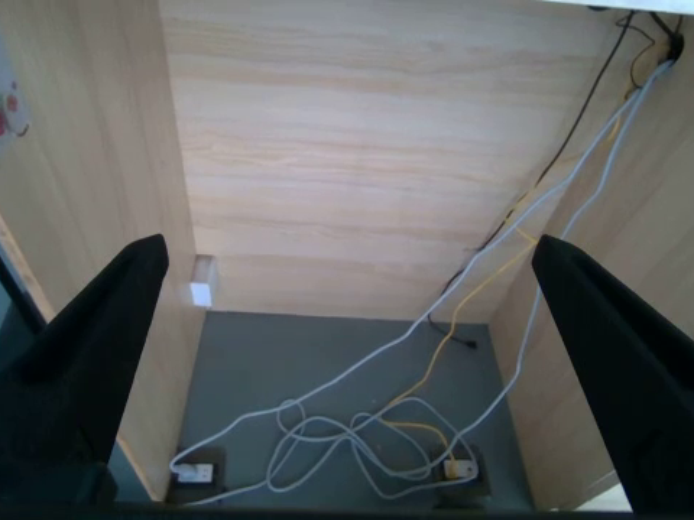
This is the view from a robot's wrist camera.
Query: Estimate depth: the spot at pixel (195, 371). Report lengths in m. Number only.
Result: 1.084
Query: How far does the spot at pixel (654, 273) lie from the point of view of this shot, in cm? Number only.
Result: 75.7
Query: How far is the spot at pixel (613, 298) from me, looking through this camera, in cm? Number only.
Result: 10.7
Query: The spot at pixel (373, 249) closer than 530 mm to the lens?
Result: No
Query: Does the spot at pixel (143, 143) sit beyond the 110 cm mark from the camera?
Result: No
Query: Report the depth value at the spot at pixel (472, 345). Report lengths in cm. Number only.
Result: 121.6
